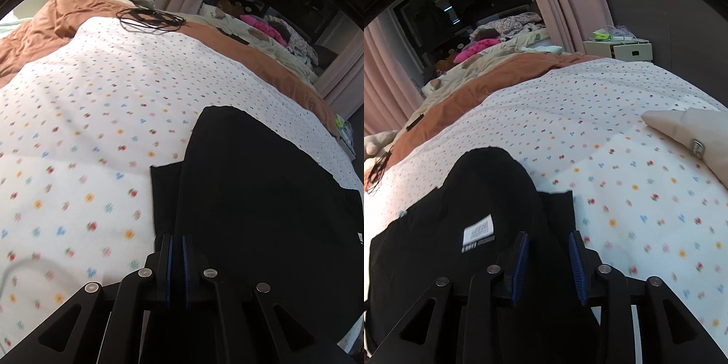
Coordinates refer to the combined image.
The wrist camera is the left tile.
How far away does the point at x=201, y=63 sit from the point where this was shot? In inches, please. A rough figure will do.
Roughly 15 inches.
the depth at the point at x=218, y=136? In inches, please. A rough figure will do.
7 inches, roughly.
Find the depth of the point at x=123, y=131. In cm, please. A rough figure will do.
Somewhere near 19 centimeters.
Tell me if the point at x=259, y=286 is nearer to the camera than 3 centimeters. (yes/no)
No.
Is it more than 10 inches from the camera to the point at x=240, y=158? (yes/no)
No.
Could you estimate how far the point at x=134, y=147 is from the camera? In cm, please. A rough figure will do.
I'd say 18 centimeters.
